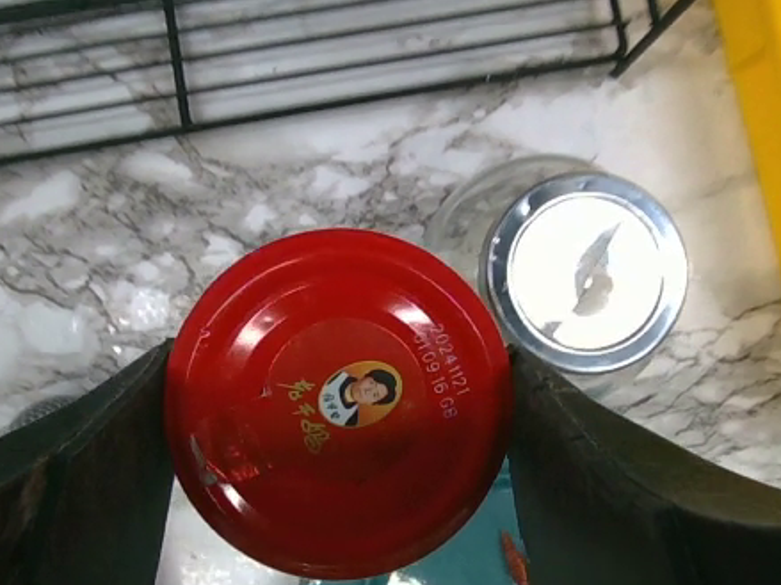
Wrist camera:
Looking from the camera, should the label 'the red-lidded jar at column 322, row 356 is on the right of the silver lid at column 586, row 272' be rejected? yes
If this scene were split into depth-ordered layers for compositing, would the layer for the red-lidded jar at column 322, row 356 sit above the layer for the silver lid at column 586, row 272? yes
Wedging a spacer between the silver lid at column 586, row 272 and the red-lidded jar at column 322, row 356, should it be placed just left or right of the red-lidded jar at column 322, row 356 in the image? right
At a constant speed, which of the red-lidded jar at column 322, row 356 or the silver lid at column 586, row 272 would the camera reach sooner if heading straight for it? the red-lidded jar
